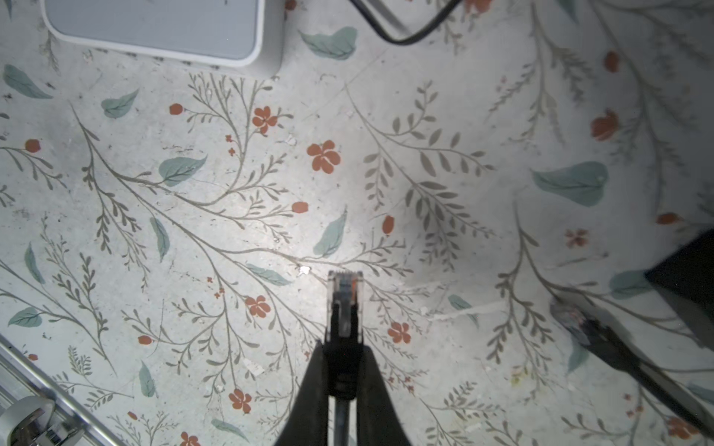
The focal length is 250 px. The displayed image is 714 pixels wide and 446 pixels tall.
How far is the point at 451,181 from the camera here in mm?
126

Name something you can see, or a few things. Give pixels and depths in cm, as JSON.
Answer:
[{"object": "white switch", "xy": [154, 27], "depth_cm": 10.9}, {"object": "floral mat", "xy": [425, 115], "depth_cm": 12.1}]

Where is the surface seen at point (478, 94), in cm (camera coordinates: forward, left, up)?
(11.6, -6.2, 5.3)

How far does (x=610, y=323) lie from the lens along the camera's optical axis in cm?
13.2

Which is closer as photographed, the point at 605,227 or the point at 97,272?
the point at 605,227

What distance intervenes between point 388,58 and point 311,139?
0.051m

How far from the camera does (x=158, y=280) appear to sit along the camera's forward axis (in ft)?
0.534

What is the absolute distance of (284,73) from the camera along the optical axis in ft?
0.410

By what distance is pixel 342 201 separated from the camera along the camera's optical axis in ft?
0.445

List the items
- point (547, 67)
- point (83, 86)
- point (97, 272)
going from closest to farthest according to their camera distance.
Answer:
point (547, 67) < point (83, 86) < point (97, 272)

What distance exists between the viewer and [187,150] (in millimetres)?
140

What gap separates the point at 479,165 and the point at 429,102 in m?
0.038

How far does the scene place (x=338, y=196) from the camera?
5.33 inches

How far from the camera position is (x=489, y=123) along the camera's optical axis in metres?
0.118

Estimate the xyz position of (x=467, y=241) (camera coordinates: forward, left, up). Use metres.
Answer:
(0.132, -0.065, -0.012)

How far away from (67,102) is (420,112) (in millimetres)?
197

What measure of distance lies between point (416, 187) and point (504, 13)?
78 millimetres

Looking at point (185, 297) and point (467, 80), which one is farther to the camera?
point (185, 297)
